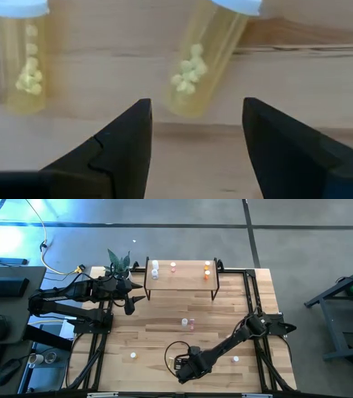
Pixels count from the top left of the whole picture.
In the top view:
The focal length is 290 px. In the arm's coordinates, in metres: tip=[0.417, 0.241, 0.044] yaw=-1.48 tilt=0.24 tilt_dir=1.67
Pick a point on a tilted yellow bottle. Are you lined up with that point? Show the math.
Tilted yellow bottle: at (206, 50)
Where the gripper would land: (216, 65)
Error right in the image ≈ -0.005 m
Error up in the image ≈ 0.009 m
Image right, in the arm's axes = (cos(yaw), sin(yaw)) = (cos(-1.48), sin(-1.48)) = (0.091, -0.996)
Image up, in the arm's axes = (-sin(yaw), cos(yaw)) = (0.996, 0.091)
Move = error right · image right + error up · image up = -0.005 · (0.091, -0.996) + 0.009 · (0.996, 0.091) = (0.009, 0.006) m
Goal = tip + move = (0.417, 0.241) + (0.009, 0.006) = (0.426, 0.247) m
Length of the move = √(0.009² + 0.006²) = 0.011 m
Lined up (within 0.02 m)? 0.011 < 0.02, so yes
